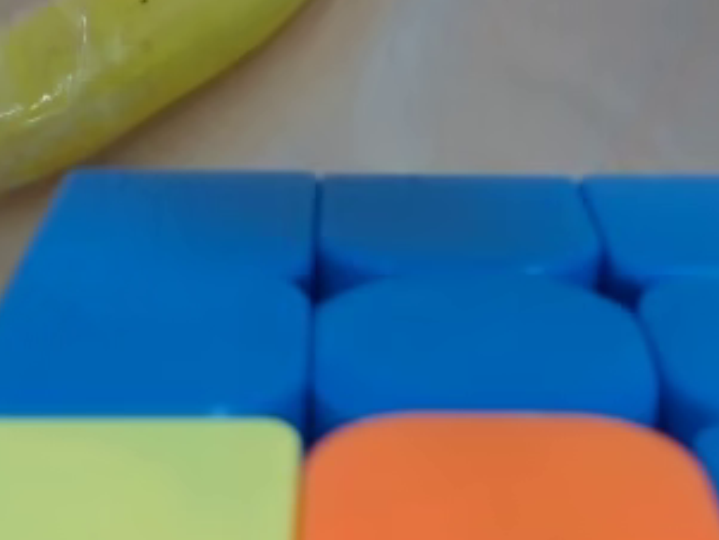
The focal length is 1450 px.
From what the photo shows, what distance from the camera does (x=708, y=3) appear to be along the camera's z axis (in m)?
0.345

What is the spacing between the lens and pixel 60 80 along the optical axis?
34.5 cm

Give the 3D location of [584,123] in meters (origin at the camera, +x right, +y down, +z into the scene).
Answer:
(0.054, -0.035, 0.347)

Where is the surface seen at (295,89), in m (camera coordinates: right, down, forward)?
(-0.016, -0.045, 0.363)

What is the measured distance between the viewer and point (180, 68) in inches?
13.74

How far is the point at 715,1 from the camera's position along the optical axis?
34.5 cm

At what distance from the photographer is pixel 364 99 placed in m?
0.359

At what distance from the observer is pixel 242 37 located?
35.1 cm

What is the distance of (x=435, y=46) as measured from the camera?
1.173 ft

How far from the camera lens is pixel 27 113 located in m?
0.346

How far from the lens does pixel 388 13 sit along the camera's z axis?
0.361 metres

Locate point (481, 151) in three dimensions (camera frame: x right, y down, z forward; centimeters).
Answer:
(2.9, -2.9, 35.1)
